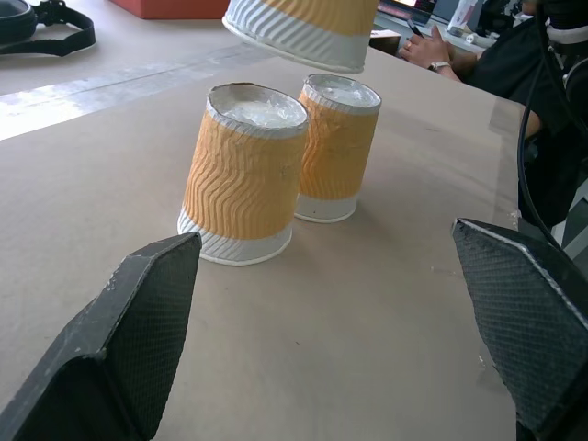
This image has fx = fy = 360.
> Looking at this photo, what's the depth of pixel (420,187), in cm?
The depth is 33.0 centimeters.
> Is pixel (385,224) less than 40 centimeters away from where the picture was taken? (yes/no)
Yes.
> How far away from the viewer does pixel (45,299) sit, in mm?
Pixel (45,299) sits about 161 millimeters away.
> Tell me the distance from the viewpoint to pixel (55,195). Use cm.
I'd estimate 21.1 centimeters.
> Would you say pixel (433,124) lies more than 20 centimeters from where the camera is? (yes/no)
Yes.
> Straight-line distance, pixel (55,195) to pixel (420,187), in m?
Straight line: 0.281 meters.
